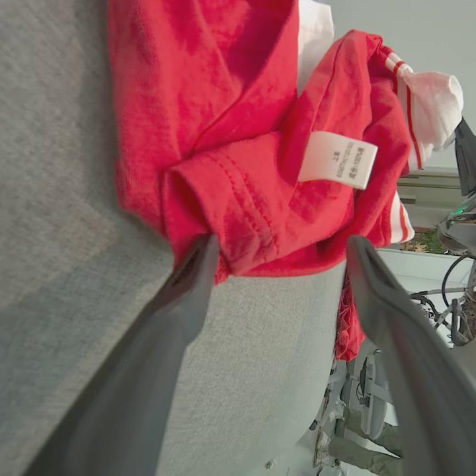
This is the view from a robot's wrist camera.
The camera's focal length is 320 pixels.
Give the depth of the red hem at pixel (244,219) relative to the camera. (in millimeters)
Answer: 103 millimeters.
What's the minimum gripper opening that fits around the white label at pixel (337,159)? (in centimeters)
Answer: 1.9 centimeters.
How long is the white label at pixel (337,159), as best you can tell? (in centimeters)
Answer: 2.7 centimeters.
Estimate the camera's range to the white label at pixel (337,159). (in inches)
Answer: 5.0 inches.
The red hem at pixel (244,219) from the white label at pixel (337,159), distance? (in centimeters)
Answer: 4.9 centimeters.
